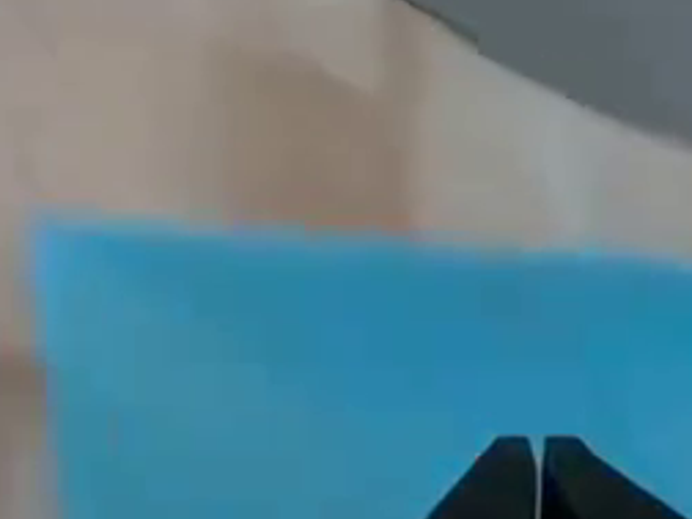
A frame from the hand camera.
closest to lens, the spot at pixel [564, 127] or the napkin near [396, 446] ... napkin near [396, 446]
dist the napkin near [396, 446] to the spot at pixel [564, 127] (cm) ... 10.8
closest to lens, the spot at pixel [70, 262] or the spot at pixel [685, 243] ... spot at pixel [70, 262]
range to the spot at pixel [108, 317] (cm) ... 16.8
